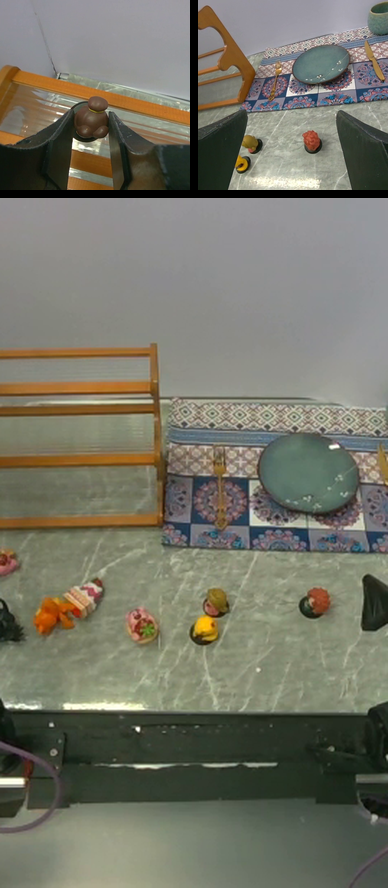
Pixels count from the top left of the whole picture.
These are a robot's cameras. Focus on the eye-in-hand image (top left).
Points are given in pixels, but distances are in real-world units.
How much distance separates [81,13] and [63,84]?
0.623 feet

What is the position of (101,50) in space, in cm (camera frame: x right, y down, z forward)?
(1.7, -12.0, 41.7)

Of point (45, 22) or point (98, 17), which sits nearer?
point (98, 17)

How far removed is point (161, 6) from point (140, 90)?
31.6 cm

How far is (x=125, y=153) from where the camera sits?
0.06m

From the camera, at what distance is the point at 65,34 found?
1.273 ft

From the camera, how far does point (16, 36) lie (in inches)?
11.53

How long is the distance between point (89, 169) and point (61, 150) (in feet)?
0.33

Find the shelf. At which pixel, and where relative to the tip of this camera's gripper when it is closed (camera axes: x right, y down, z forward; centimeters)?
(138, 102), offset (6.3, -0.9, 6.4)

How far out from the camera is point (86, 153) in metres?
0.18

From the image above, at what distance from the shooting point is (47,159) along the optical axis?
0.07m

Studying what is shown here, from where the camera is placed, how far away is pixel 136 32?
34.1 centimetres

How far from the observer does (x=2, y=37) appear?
0.840 feet

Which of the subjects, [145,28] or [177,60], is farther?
[177,60]

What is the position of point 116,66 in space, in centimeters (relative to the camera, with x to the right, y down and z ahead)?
(6.4, -8.6, 46.7)

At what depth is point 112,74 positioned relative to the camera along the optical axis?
512 millimetres

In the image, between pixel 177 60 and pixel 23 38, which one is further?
pixel 177 60

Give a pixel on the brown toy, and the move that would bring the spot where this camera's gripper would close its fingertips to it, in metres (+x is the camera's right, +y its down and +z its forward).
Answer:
[90, 118], offset (-0.001, 0.000, -0.029)

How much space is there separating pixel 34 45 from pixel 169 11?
0.30m
